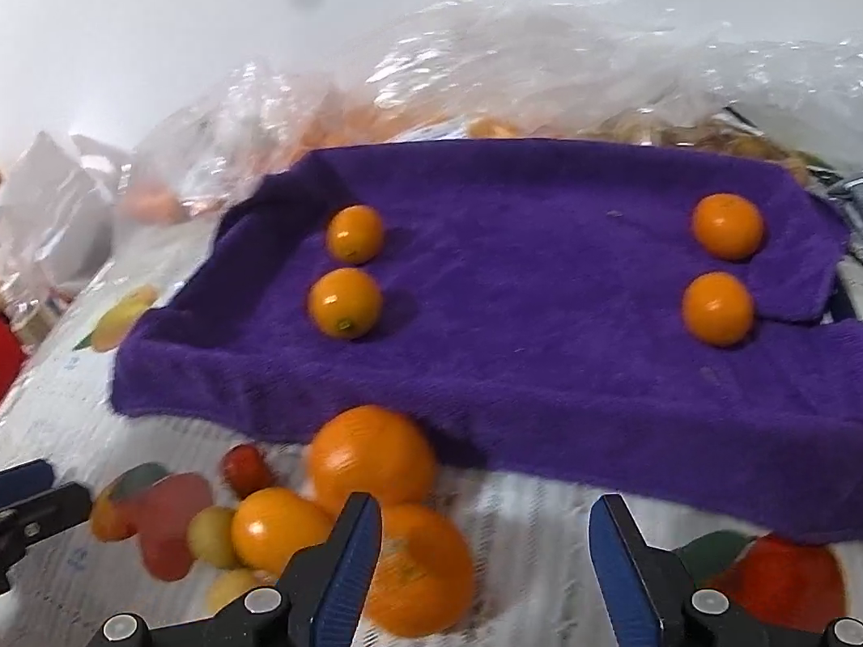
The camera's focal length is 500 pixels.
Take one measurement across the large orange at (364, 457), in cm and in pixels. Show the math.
Real size ≈ 4.2 cm
Endpoints: (308, 467), (430, 447)
Size in the image = sqrt((430 - 308)^2 + (467 - 447)^2) = 124 px
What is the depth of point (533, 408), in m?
0.159
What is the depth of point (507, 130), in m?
0.309
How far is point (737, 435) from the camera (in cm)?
14.3
